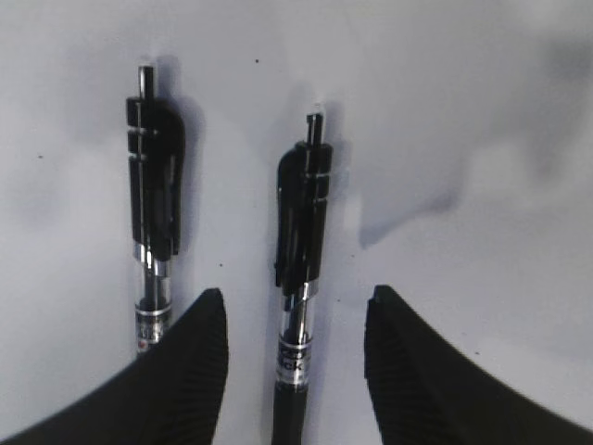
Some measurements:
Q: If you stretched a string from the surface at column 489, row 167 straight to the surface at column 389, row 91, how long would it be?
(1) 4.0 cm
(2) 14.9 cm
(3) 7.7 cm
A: 1
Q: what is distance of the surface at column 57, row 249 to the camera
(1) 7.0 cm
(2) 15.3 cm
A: 2
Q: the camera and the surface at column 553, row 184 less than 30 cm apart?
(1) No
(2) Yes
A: 2
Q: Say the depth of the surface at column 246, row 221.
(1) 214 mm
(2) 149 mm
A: 2
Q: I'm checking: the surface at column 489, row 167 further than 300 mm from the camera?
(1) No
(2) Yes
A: 1
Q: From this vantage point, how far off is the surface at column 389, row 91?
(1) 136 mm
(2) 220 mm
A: 1
